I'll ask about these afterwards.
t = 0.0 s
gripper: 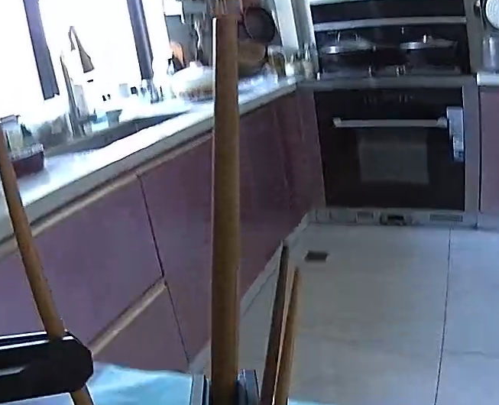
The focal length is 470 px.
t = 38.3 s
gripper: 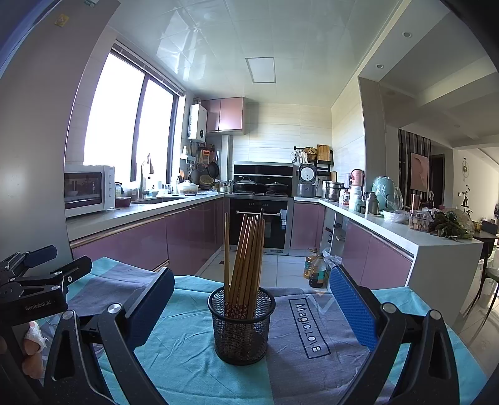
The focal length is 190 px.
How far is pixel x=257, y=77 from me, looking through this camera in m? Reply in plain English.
The depth is 1.84 meters.
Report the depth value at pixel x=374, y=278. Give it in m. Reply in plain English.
Depth: 0.77 meters.
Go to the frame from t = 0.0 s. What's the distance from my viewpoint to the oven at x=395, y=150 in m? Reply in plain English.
Estimated at 2.20 meters.
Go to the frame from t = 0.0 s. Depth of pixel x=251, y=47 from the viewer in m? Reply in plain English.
The camera is 2.59 meters from pixel x=251, y=47.
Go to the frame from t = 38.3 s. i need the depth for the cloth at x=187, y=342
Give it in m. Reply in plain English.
Roughly 0.24 meters.
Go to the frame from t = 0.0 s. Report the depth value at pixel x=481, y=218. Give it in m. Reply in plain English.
Maybe 2.12 meters.
